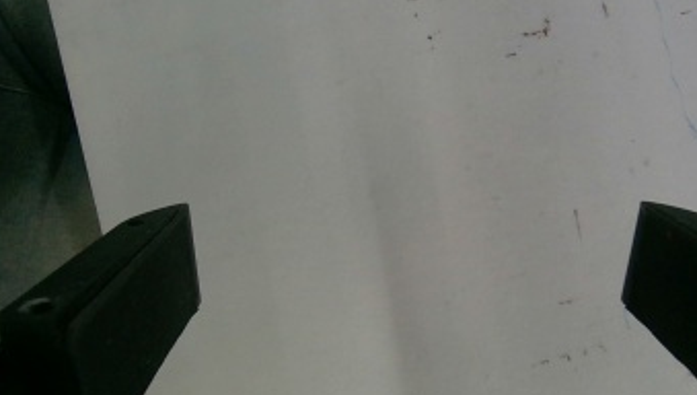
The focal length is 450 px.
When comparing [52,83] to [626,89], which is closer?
[626,89]

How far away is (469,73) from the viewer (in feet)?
0.722

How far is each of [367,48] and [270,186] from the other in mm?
85

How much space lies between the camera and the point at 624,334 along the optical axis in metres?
0.217

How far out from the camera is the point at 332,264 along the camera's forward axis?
0.227 metres

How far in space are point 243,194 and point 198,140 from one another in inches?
1.42

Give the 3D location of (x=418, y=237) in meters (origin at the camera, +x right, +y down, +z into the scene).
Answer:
(0.035, 0.020, 0.224)

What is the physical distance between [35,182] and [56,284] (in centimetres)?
36.1

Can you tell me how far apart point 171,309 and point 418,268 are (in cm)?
15.6

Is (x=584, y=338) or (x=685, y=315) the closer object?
(x=685, y=315)

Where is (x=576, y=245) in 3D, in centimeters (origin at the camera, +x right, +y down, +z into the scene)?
(11.4, 2.4, 21.8)

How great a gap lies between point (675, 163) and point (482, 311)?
0.396ft

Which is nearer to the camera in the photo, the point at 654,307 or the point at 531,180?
the point at 654,307

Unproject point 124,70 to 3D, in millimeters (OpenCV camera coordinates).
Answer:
(-115, -65, 234)

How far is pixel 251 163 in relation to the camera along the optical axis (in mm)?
230

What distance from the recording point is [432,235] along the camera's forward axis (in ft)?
0.732

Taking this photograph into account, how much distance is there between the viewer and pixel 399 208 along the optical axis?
0.735 ft

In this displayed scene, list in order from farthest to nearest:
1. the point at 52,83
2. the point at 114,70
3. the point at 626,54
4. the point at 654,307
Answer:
the point at 52,83 → the point at 114,70 → the point at 626,54 → the point at 654,307

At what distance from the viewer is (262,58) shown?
228 mm

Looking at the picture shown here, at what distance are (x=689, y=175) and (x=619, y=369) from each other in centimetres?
10.2

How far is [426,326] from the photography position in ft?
0.736

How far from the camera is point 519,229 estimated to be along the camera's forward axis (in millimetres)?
220

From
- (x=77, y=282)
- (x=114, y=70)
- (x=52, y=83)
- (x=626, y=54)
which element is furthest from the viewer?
(x=52, y=83)
